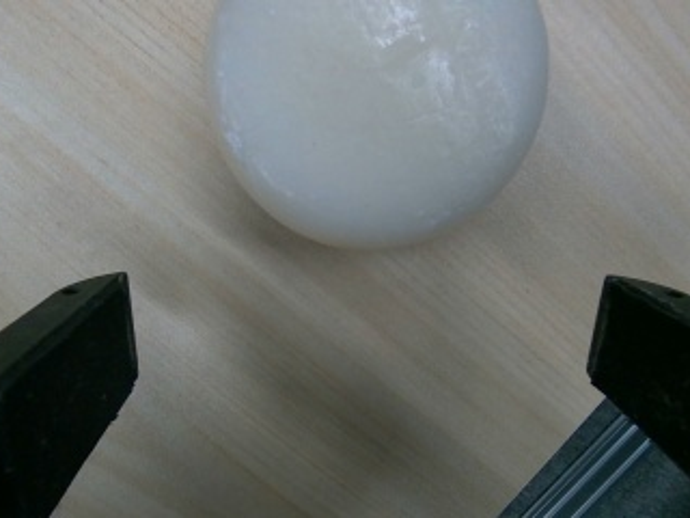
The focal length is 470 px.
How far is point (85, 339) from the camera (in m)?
0.072
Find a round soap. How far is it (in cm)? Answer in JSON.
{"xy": [380, 93], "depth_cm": 8.3}
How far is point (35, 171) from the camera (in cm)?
11.8
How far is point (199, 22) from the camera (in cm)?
11.5
